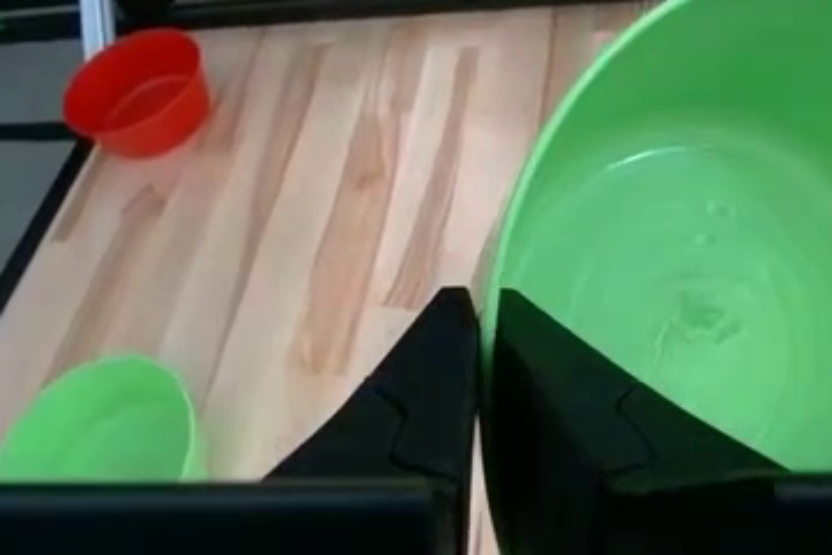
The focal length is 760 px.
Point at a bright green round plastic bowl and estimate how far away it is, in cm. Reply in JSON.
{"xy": [109, 424], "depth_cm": 45.5}
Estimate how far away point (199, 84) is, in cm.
59.6
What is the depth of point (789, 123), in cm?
14.5
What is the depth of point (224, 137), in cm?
60.1
